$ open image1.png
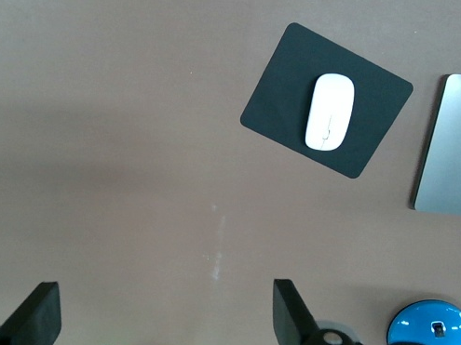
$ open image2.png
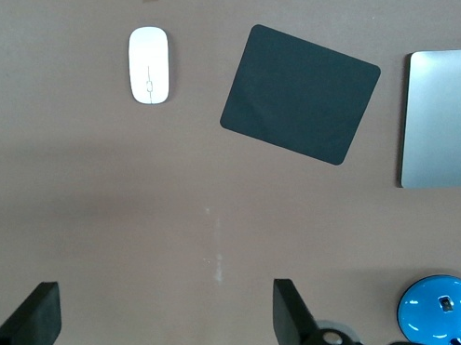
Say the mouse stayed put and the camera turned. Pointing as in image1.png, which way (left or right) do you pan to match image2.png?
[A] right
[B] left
A
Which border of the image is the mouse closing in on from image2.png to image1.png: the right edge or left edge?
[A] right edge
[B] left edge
A
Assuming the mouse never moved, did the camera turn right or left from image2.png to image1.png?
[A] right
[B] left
B
